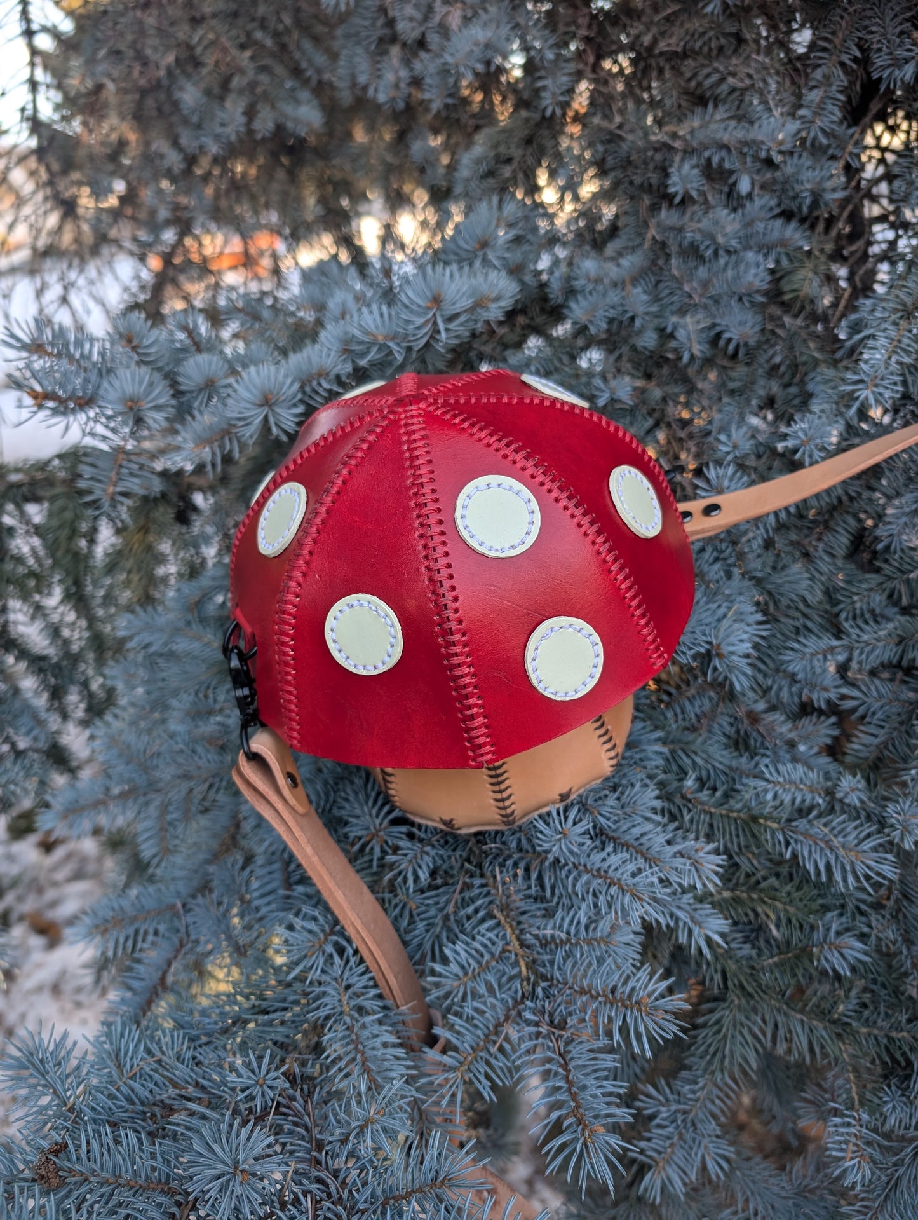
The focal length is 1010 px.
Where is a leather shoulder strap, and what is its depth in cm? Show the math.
Location: (331, 873)
Edges: (253, 736), (428, 1036)
Size in the image = sqrt((428 - 253)**2 + (1036 - 736)**2) = 347 px
Real size ~ 14.3 cm
Depth = focal length * real size / size in the image = 1010 * 14.3 / 347 = 41.6 cm
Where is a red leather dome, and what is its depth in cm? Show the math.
Location: (457, 575)
Edges: (241, 626), (676, 516)
Size in the image = sqrt((676 - 241)**2 + (626 - 516)**2) = 449 px
Real size ~ 16.6 cm
Depth = focal length * real size / size in the image = 1010 * 16.6 / 449 = 37.3 cm
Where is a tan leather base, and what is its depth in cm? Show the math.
Location: (511, 779)
Edges: (399, 808), (623, 744)
Size in the image = sqrt((623 - 399)**2 + (808 - 744)**2) = 233 px
Real size ~ 9.9 cm
Depth = focal length * real size / size in the image = 1010 * 9.9 / 233 = 42.9 cm
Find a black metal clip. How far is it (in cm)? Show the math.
Location: (241, 683)
Edges: (233, 620), (251, 755)
Size in the image = sqrt((251 - 233)**2 + (755 - 620)**2) = 136 px
Real size ~ 5.5 cm
Depth = focal length * real size / size in the image = 1010 * 5.5 / 136 = 40.8 cm
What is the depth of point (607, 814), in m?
0.45
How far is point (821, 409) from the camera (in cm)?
47.5
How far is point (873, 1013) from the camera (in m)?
0.46
